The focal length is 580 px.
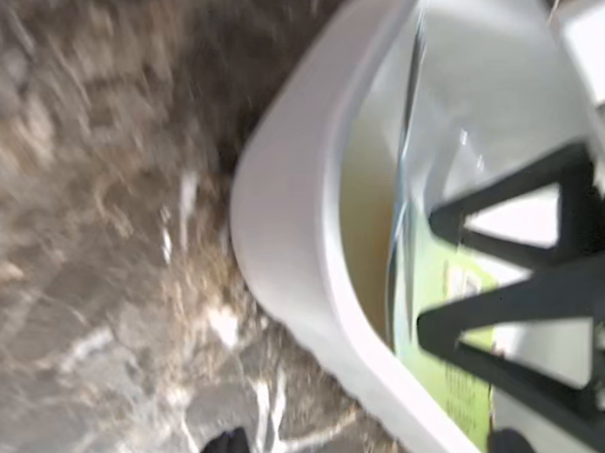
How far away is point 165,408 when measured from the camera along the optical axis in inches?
7.84

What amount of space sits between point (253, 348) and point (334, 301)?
73mm

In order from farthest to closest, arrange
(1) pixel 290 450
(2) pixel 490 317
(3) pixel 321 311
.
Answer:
(1) pixel 290 450 → (2) pixel 490 317 → (3) pixel 321 311

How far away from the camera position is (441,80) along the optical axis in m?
0.28

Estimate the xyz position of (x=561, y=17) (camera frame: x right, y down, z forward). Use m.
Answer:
(0.088, -0.066, 0.183)

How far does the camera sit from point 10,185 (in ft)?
0.55

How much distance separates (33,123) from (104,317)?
0.187 ft

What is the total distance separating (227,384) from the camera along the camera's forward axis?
0.21 meters

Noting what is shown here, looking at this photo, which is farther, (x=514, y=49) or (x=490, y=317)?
(x=514, y=49)

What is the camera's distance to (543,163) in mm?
254

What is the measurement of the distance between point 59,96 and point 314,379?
0.443 feet

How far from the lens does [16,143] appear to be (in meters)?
0.17

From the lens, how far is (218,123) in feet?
0.69

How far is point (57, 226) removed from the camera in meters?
0.18

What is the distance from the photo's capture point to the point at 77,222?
0.18m

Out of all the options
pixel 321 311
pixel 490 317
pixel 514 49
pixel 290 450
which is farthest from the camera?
pixel 514 49

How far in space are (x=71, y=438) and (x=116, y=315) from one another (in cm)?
3.2

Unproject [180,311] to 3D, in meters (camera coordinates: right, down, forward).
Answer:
(-0.038, 0.024, 0.202)

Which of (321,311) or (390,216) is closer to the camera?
(321,311)

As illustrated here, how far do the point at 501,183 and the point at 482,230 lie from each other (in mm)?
30

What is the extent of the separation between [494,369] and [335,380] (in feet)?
0.22

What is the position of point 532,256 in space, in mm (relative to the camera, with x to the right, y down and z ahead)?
(108, 12, 270)
